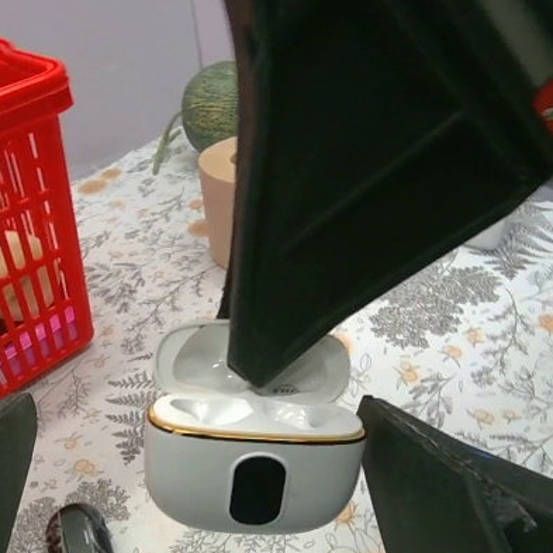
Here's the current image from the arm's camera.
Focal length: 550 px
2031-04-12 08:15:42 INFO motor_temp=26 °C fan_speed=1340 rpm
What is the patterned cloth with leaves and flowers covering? Table
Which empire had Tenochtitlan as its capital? Tenochtitlan was the capital of the Aztec Empire.
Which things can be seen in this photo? Earbud case, red basket, green melon-like object, tan roll, patterned cloth
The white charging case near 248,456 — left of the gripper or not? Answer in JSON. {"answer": false}
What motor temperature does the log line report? The log line reports a motor temperature of 26 °C.
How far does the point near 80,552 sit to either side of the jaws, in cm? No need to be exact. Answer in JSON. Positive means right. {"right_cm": -7}
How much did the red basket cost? Can't tell from the photo
